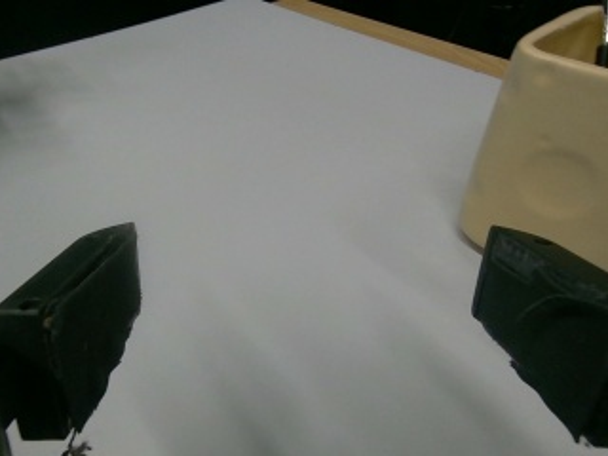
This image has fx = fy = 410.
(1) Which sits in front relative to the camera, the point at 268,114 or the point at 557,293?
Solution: point at 557,293
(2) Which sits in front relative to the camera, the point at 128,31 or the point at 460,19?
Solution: point at 128,31
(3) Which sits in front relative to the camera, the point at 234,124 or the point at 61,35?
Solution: point at 234,124
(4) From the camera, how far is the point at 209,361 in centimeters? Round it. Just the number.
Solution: 19
